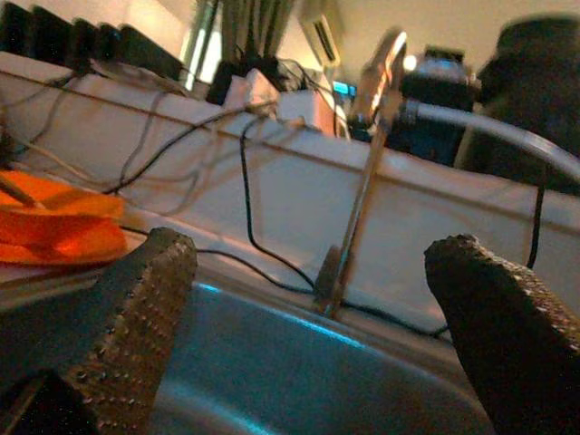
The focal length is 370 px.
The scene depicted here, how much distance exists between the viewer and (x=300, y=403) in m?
0.452

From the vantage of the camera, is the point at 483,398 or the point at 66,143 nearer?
the point at 483,398

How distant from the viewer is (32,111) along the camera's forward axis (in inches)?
27.39

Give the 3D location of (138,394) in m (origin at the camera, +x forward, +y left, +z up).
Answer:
(0.066, 0.027, -0.032)

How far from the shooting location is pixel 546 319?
0.063 metres

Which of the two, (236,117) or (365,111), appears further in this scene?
(236,117)

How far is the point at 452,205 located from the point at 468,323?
436 millimetres

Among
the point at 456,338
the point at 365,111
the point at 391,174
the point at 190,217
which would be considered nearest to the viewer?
the point at 456,338

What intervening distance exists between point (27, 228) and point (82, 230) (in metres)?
0.055

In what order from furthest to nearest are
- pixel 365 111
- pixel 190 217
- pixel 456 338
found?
pixel 190 217 > pixel 365 111 > pixel 456 338

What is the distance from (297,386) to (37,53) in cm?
80.8

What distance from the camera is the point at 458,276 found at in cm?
8.7

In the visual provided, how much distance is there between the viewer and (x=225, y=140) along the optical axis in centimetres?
56.4

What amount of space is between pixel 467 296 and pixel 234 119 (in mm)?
509

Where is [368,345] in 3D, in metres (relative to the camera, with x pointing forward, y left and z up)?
(0.440, -0.095, -0.156)

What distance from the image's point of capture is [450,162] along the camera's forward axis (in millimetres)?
558

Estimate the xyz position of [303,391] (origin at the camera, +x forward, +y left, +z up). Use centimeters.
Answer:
(45.1, -1.7, -21.7)

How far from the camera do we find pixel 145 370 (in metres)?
0.068

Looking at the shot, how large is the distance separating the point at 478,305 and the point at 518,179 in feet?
1.537

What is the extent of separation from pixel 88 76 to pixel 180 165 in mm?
239

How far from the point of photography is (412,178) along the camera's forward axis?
1.576ft

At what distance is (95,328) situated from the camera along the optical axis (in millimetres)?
58

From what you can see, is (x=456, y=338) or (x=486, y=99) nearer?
(x=456, y=338)
